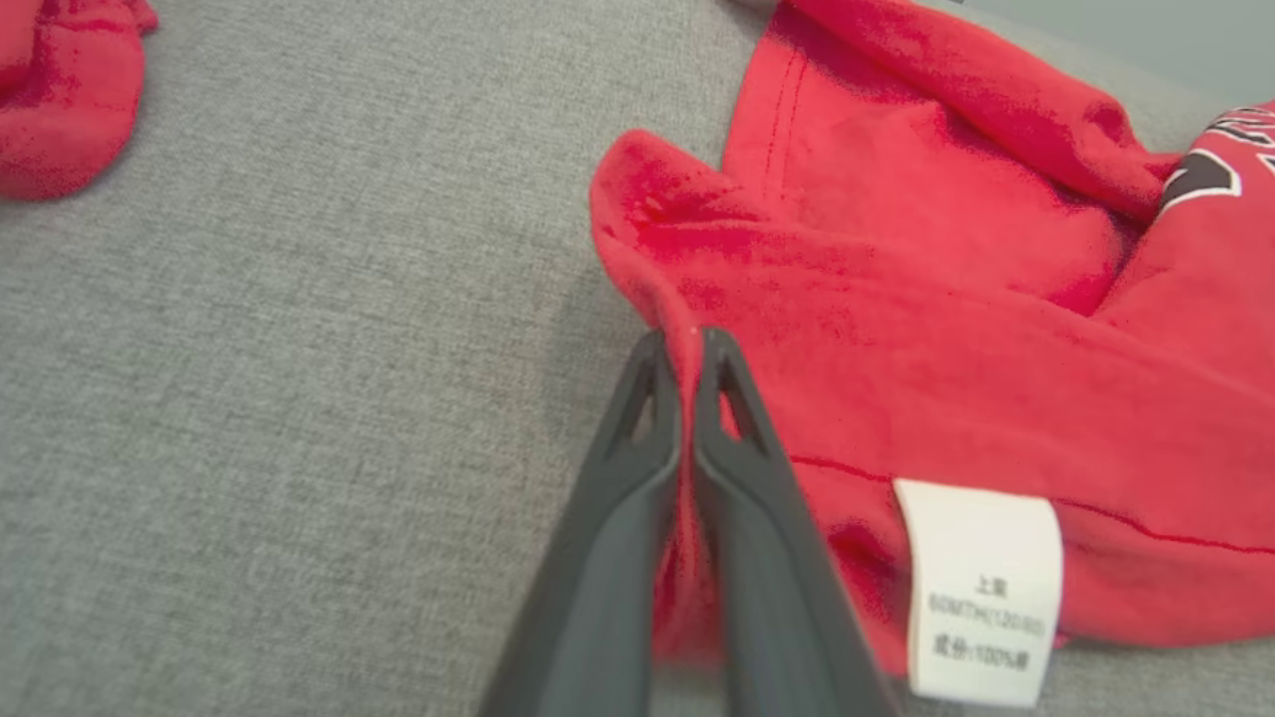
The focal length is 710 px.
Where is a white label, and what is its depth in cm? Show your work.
Location: (984, 533)
Endpoints: (978, 490), (978, 703)
Apparent span = 703 - 490 = 213 px
Physical span ≈ 3.2 cm
Distance = focal length × physical span / apparent span = 710 × 3.2 / 213 = 10.7 cm
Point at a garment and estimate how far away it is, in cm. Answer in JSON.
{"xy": [1236, 343], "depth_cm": 16.1}
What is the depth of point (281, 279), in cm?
13.4
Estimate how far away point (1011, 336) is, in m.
0.133
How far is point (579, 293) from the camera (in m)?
0.149
